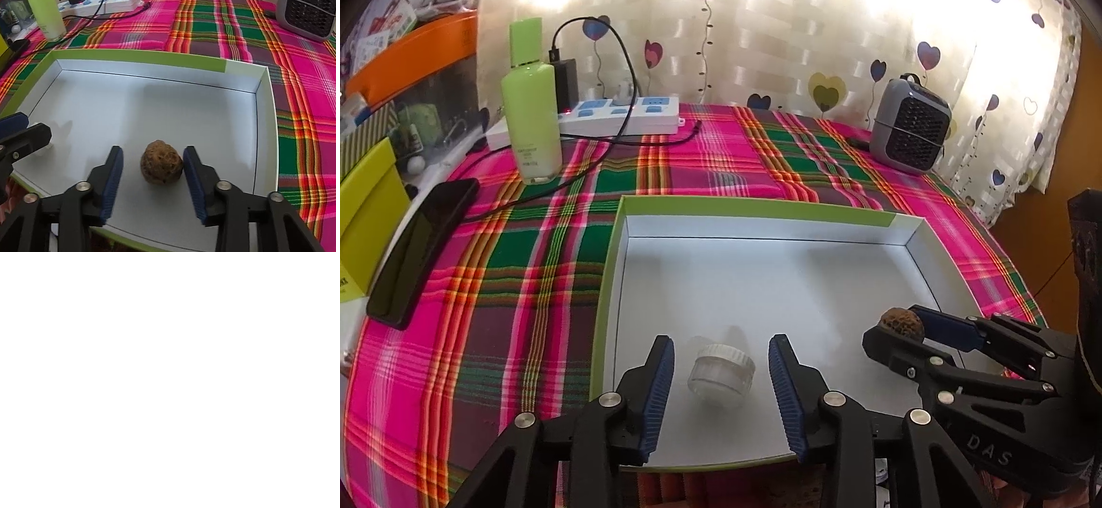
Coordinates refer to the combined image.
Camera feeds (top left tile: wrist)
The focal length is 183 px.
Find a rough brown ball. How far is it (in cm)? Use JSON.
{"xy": [162, 162], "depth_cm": 10.7}
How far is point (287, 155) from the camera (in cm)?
11.6
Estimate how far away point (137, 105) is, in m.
0.169
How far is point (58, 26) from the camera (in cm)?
28.2
